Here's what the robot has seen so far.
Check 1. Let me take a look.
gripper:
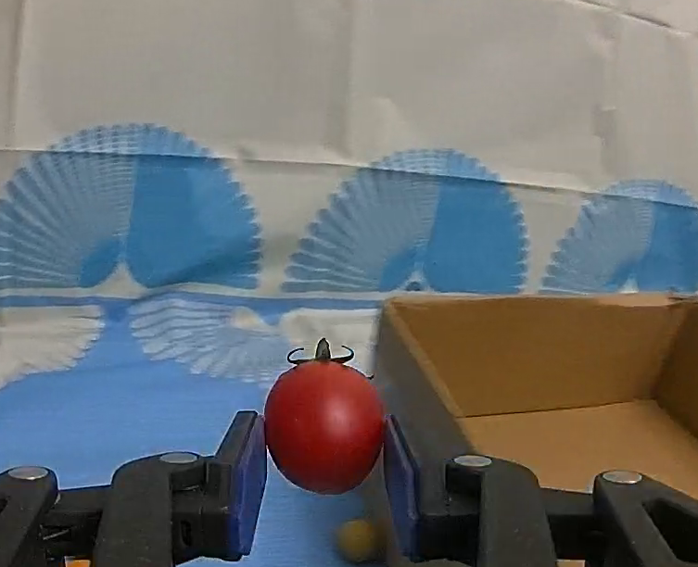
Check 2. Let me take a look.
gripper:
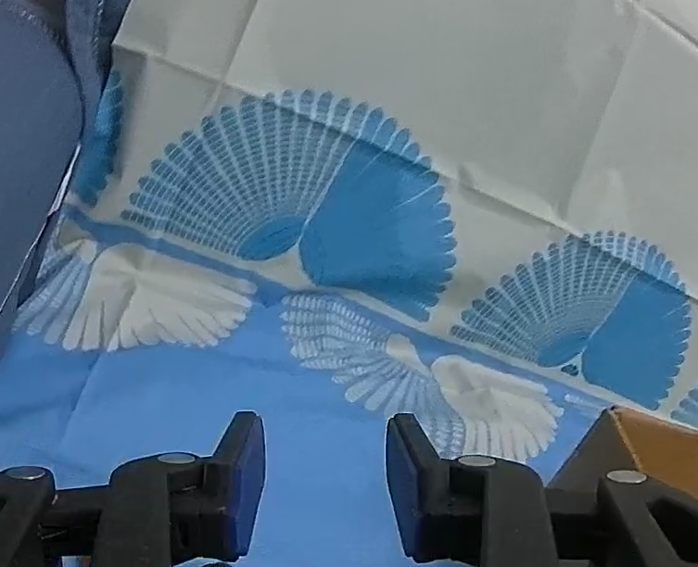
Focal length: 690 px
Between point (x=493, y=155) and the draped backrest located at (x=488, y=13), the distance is twelve centimetres.
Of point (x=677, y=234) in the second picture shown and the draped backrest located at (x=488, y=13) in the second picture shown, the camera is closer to the draped backrest located at (x=488, y=13) in the second picture shown.
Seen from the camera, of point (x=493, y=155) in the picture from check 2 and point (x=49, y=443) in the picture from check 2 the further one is point (x=493, y=155) in the picture from check 2.
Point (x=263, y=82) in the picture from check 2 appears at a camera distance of fifty-one centimetres.
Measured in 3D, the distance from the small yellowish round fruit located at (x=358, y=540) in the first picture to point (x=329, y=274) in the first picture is thirty-two centimetres.
